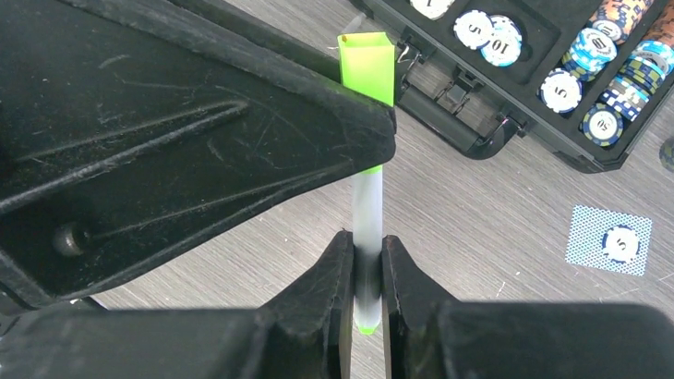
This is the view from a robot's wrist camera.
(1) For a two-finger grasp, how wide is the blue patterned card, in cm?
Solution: About 8.6 cm.
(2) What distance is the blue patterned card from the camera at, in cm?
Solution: About 42.6 cm.
